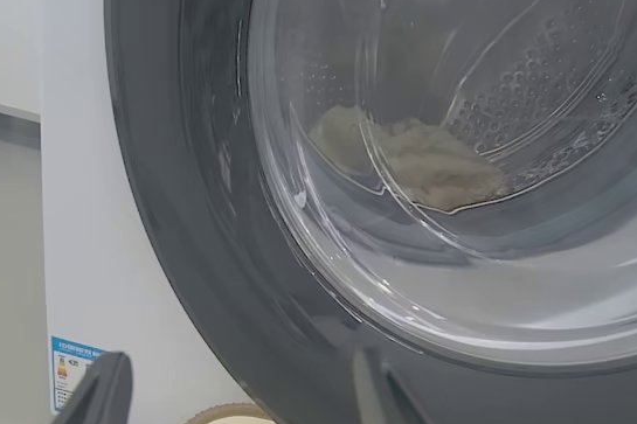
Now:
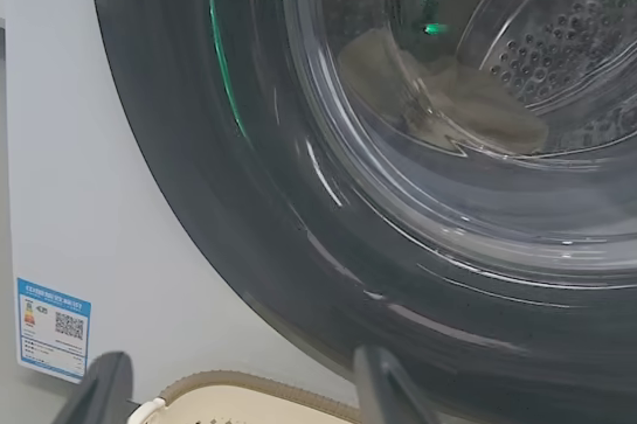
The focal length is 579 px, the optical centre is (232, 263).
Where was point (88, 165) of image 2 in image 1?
[108, 235]
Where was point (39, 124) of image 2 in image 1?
[66, 205]
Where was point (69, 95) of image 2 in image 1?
[90, 180]
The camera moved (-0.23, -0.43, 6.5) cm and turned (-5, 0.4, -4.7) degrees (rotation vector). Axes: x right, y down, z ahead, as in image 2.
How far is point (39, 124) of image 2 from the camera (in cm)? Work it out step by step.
Match in image 1: (66, 205)
Lens distortion: small
Corrected for the turn = (66, 205) rotated by (5, -0.4, 4.7) degrees = (67, 139)
Shift in x = 67 - 39 = 28 px
Pixels from centre = 67 - 232 = -165 px
Depth = (focal length * move right - pixels from centre * move ahead) / shift = (579 * (-0.23) - (-165) * 6.5) / 28 = (-133.17 - (-1072.5)) / 28 = 939.33 / 28 = 33.5 cm
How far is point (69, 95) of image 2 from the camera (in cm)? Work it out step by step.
Match in image 1: (90, 180)
Lens distortion: small
Corrected for the turn = (90, 180) rotated by (5, -0.4, 4.7) degrees = (93, 116)
Shift in x = 93 - 69 = 24 px
Pixels from centre = 93 - 232 = -139 px
Depth = (focal length * move right - pixels from centre * move ahead) / shift = (579 * (-0.23) - (-139) * 6.5) / 24 = (-133.17 - (-903.5)) / 24 = 770.33 / 24 = 32.1 cm
